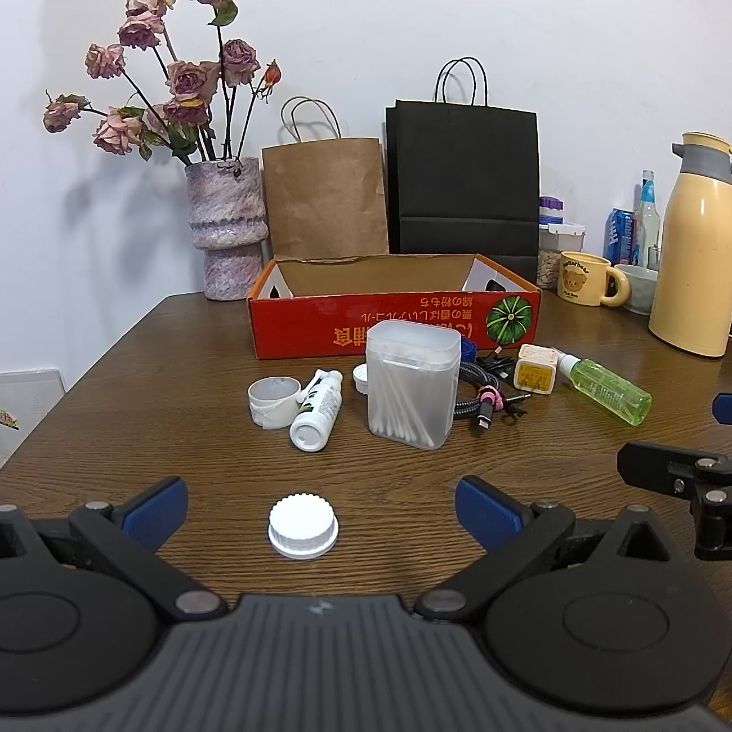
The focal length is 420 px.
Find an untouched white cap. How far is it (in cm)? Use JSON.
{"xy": [301, 520], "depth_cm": 23.1}
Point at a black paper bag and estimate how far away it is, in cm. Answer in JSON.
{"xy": [464, 184], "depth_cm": 61.6}
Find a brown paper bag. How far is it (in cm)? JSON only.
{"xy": [323, 186], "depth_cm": 66.8}
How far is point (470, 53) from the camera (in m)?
0.593
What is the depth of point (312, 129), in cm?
67.6
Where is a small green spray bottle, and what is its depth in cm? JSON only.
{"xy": [629, 402], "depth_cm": 29.7}
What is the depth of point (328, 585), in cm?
20.6
